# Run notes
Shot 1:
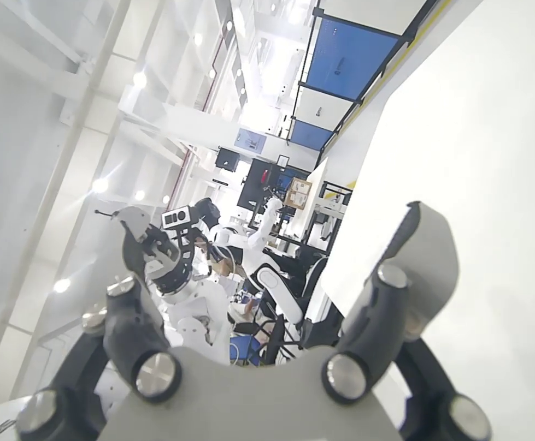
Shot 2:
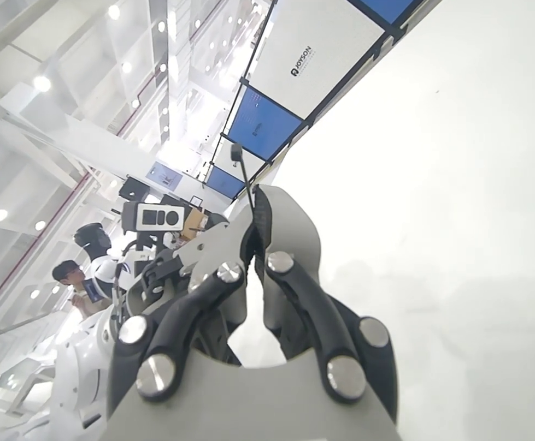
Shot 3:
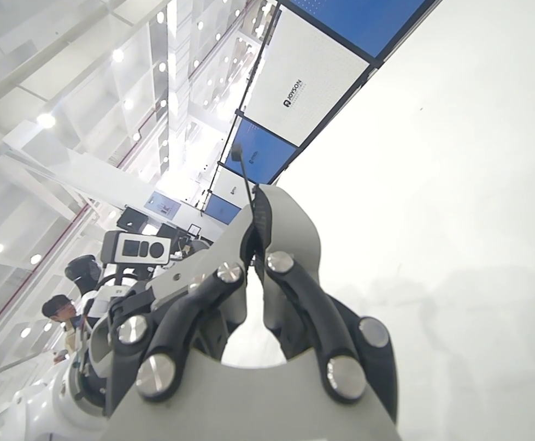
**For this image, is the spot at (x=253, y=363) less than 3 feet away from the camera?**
yes

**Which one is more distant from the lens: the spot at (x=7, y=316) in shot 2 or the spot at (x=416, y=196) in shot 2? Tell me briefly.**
The spot at (x=7, y=316) in shot 2 is deeper.

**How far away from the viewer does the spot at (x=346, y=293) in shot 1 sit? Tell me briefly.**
It's roughly 2 feet from the lens.

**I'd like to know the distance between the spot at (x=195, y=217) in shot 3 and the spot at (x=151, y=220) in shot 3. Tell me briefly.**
The distance is about 3 feet.

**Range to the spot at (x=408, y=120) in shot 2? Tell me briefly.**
About 1 foot.

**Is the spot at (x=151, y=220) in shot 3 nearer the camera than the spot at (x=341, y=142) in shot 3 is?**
no

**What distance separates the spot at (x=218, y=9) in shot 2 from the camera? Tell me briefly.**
It's 23 feet away.

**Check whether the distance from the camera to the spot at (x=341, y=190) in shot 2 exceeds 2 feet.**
no

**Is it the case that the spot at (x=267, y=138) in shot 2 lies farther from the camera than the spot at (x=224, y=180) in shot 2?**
no

